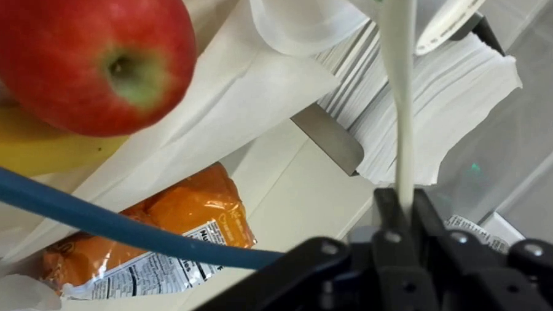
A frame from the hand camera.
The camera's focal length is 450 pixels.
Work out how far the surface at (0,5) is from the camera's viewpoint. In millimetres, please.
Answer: 165 mm.
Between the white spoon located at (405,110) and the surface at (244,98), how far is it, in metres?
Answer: 0.13 m.
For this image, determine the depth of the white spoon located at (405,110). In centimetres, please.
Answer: 15 cm.
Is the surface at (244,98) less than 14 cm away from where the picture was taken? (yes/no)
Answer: No.
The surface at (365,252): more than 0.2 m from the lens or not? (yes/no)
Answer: No.
